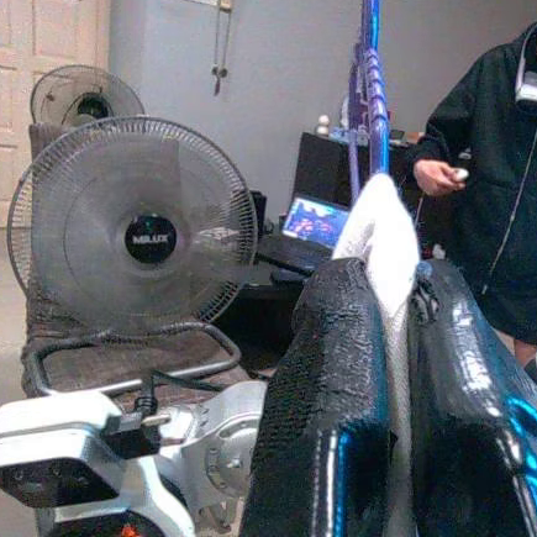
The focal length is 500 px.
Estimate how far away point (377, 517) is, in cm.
6.2
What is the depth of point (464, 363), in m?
0.06
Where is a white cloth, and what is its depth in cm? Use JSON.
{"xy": [378, 235], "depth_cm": 8.7}
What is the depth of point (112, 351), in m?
1.11
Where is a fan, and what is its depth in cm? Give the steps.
Location: (131, 228)
Endpoints: (132, 117), (132, 332)
Apparent size = 332 − 117 = 215 px
Real size ≈ 44.0 cm
Depth = focal length × real size ÷ apparent size = 500 × 44.0 ÷ 215 = 102.3 cm
